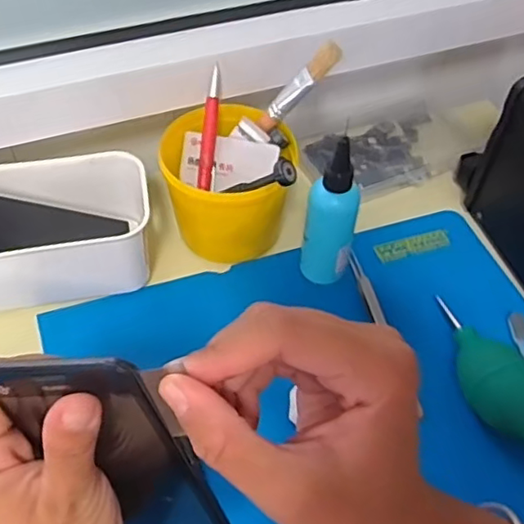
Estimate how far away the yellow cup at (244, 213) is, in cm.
51.0
